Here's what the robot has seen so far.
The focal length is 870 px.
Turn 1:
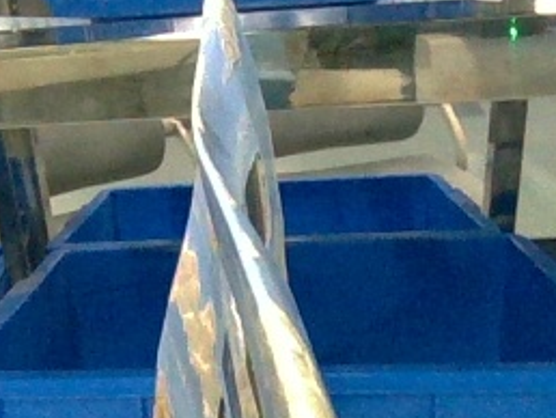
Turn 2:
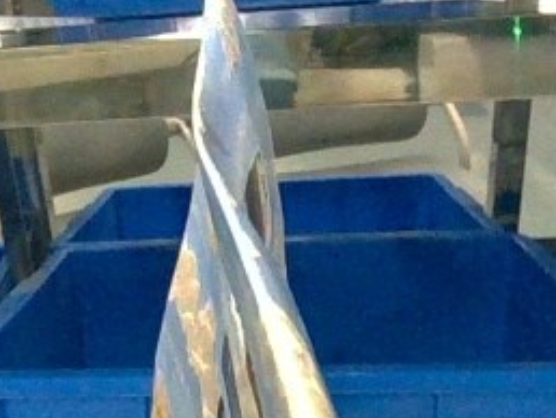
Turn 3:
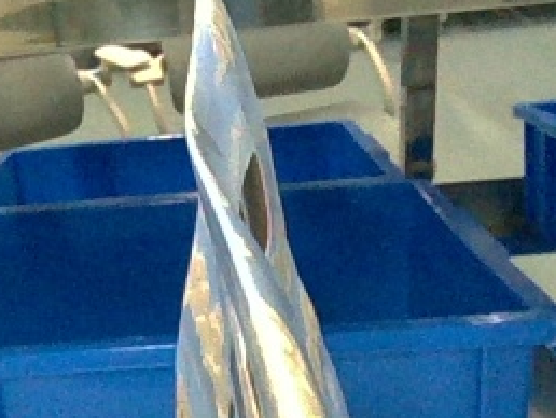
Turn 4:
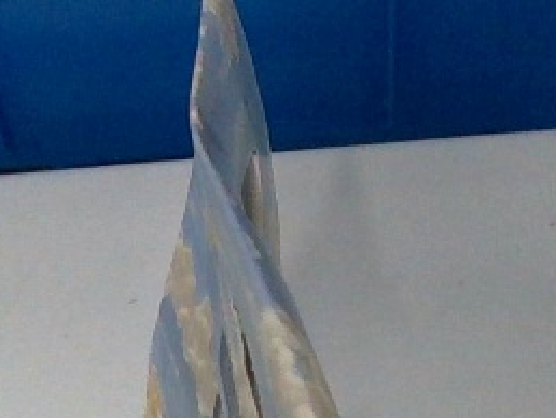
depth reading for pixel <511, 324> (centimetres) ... 28.6
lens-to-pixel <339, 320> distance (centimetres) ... 29.3
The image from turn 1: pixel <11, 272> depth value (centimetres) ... 123.0
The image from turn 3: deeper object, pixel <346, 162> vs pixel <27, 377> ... pixel <346, 162>
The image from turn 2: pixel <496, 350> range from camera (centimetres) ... 86.2
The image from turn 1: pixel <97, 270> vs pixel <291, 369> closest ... pixel <291, 369>
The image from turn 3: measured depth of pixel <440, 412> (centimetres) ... 51.9
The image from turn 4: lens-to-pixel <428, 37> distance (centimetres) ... 39.6
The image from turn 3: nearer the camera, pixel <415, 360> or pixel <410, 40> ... pixel <415, 360>
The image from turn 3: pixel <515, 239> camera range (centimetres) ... 116.3
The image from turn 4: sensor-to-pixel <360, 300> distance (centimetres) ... 29.8
